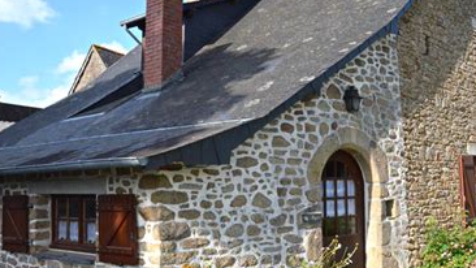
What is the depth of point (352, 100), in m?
6.398
